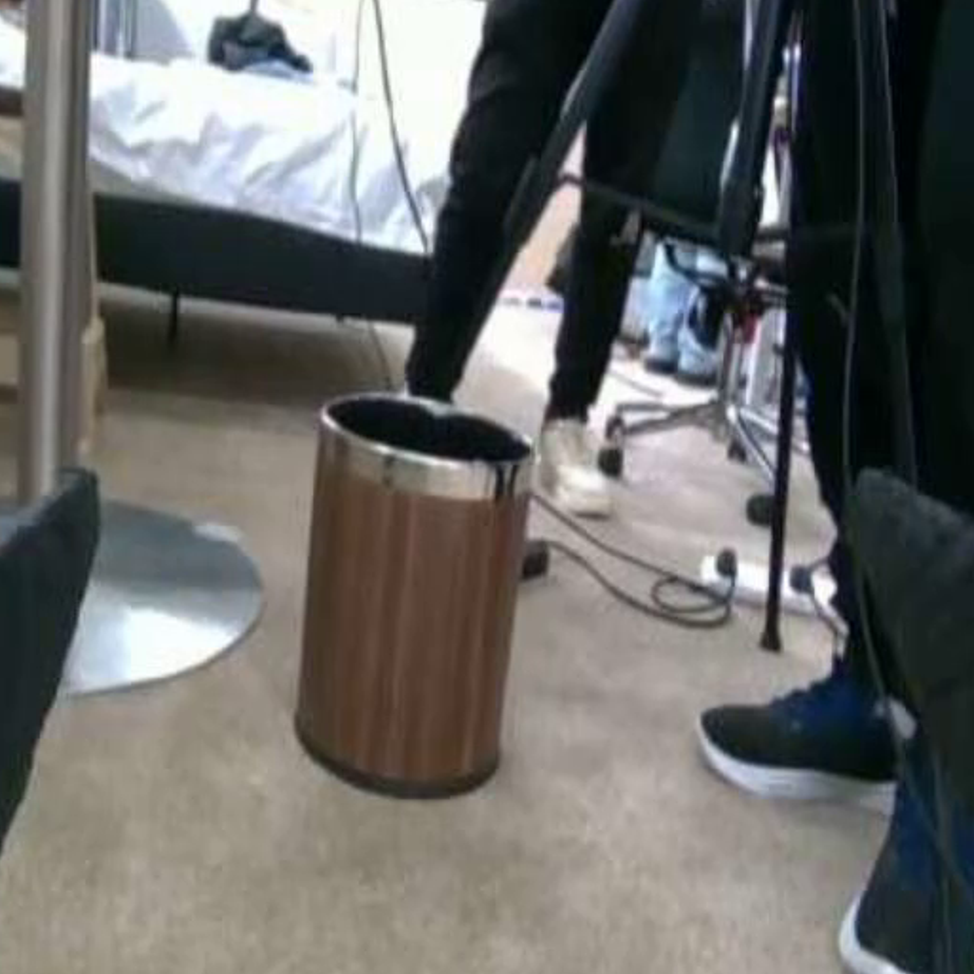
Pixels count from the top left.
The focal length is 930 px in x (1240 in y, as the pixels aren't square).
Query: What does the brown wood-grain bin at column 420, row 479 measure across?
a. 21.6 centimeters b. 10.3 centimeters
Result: a
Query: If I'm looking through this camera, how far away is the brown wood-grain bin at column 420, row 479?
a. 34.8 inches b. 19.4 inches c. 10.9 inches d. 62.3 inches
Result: a
